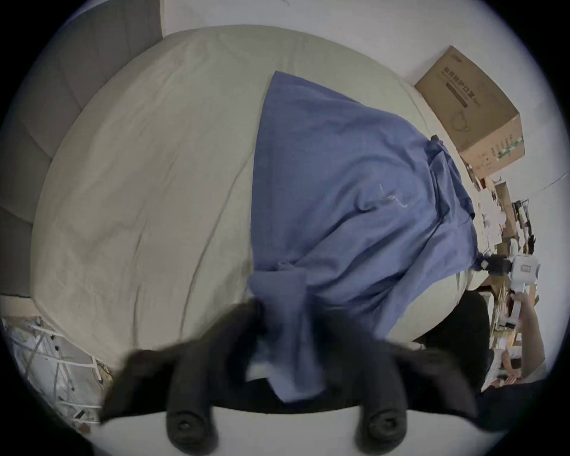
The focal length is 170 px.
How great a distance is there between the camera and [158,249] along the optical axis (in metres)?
0.148

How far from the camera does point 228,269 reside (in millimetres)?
163

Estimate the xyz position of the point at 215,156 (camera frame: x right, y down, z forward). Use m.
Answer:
(-0.086, -0.090, 0.186)

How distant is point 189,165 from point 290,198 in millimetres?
131

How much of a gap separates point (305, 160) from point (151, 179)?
192 mm

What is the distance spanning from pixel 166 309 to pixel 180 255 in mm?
62

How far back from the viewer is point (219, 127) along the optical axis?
197 millimetres

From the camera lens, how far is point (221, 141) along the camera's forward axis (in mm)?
192

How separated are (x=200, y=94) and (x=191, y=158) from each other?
14.7 centimetres

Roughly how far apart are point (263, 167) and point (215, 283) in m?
0.140

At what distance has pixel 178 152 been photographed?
0.176m

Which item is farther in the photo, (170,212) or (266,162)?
(266,162)

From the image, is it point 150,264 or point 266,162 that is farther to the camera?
point 266,162

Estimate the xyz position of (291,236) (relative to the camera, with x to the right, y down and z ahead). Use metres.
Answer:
(0.006, 0.008, 0.175)

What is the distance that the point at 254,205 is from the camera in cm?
18.0

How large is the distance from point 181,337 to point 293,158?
0.242 metres

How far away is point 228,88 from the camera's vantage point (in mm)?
220

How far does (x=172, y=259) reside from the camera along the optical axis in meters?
0.151

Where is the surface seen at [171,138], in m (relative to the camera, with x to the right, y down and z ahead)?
(-0.158, -0.126, 0.178)

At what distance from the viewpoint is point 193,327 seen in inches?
5.52
